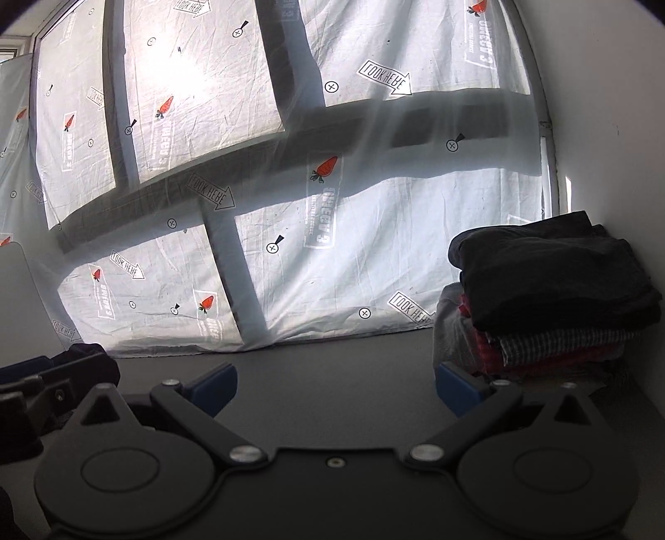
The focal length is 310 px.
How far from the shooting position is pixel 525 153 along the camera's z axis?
0.55 meters

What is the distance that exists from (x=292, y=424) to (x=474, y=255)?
433mm

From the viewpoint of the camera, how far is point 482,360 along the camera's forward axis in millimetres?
378

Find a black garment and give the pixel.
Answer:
(549, 270)

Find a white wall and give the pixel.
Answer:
[615, 146]

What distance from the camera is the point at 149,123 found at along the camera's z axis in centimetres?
64.0

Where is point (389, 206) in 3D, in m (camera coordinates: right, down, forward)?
(0.106, -0.167, 0.644)

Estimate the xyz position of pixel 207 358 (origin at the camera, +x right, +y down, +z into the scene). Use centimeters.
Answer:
(-38.3, 21.6, 81.4)

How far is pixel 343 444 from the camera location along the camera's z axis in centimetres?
46.9

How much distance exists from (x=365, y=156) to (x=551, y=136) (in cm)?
43.9

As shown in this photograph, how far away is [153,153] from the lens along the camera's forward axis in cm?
66.7

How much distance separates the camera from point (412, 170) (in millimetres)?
606

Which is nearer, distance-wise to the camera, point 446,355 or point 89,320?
point 446,355

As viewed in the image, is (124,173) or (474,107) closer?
(474,107)

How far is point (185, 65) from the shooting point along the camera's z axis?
57.8cm

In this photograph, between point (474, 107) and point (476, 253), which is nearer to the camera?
point (476, 253)

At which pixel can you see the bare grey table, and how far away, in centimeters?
[333, 357], 72.2 centimeters

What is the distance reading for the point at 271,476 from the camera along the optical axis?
49 millimetres

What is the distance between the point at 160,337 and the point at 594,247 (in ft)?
3.78

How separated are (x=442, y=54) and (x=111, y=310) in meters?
1.24
